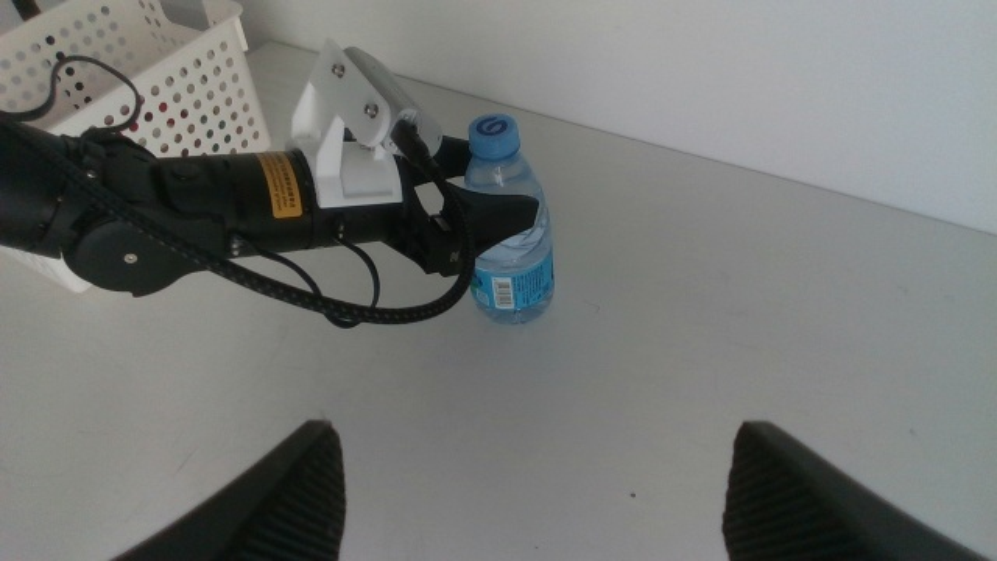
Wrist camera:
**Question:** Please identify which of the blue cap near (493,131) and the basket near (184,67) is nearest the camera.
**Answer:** That would be the blue cap.

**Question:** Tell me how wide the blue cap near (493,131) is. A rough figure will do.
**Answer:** Probably around 3 cm.

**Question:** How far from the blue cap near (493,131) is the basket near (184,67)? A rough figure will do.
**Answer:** Best guess: 31 cm.

